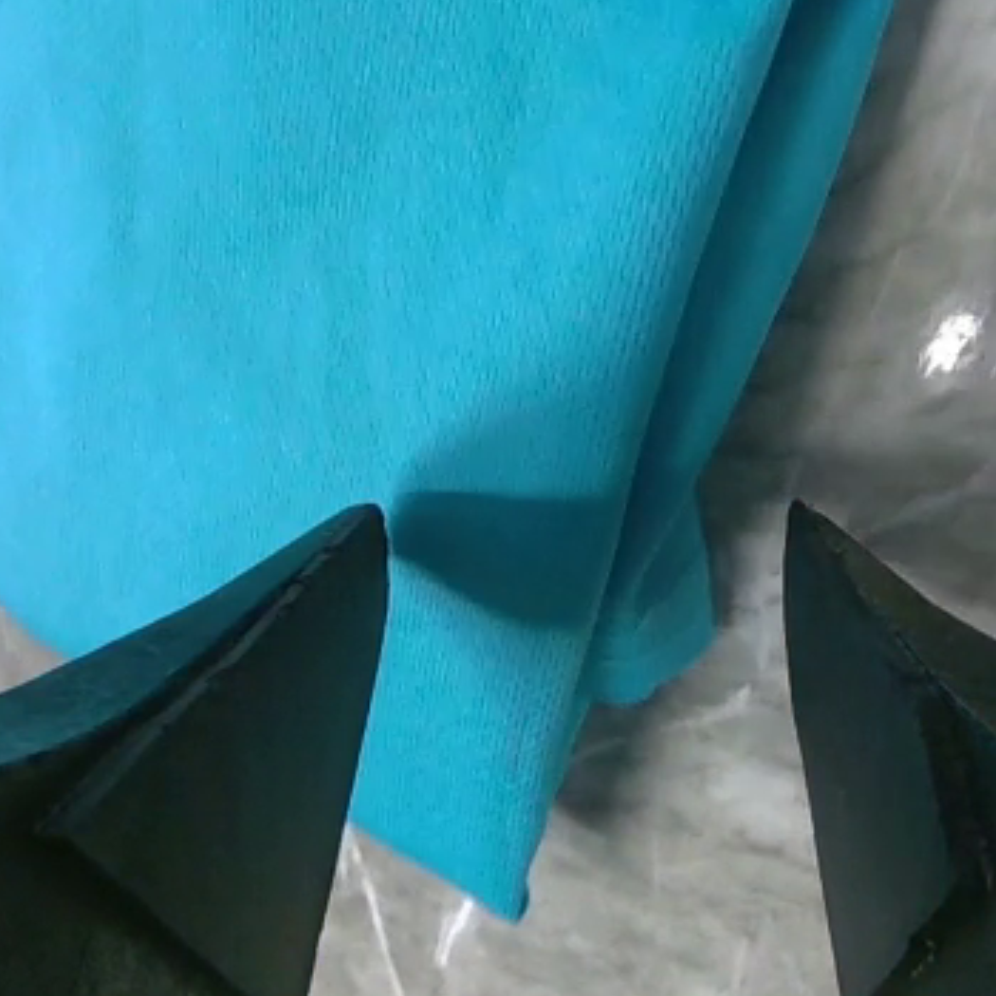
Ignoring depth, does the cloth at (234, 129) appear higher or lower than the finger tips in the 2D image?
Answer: higher
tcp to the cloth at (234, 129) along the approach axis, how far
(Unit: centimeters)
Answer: roughly 4.5 centimeters
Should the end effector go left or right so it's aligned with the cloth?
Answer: left
